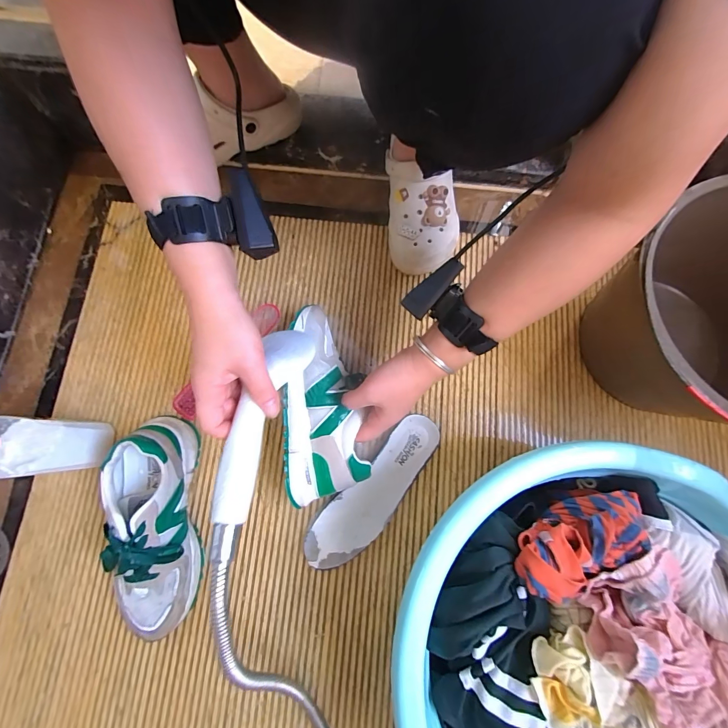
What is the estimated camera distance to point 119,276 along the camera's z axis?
1.713 feet

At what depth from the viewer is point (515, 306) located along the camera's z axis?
11.63 inches

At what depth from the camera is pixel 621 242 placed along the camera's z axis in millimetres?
248

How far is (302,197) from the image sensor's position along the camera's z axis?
0.574 metres

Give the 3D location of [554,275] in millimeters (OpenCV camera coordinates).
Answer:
(151, -70, 272)

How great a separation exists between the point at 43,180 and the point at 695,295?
0.993 meters

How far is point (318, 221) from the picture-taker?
543 millimetres

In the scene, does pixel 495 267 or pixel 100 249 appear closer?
pixel 495 267

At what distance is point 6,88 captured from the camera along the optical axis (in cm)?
47.0

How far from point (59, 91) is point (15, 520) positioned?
23.27 inches

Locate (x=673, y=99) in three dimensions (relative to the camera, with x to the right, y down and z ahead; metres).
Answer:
(0.155, -0.132, 0.171)

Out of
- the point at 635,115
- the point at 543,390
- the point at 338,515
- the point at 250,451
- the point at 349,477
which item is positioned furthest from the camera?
the point at 543,390

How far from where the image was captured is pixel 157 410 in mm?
477

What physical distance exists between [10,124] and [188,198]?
0.456 m

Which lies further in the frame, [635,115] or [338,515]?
[338,515]

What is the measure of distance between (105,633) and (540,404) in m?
0.629

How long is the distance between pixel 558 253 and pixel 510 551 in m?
0.250

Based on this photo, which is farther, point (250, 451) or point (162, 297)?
point (162, 297)

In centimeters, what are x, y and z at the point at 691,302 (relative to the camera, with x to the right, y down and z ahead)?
(46.6, -8.7, 48.7)

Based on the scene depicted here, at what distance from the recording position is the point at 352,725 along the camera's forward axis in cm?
39.7

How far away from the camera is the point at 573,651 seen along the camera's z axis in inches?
11.06

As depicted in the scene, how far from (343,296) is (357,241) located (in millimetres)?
94

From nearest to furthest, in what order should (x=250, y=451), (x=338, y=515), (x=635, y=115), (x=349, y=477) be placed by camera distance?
1. (x=635, y=115)
2. (x=250, y=451)
3. (x=349, y=477)
4. (x=338, y=515)
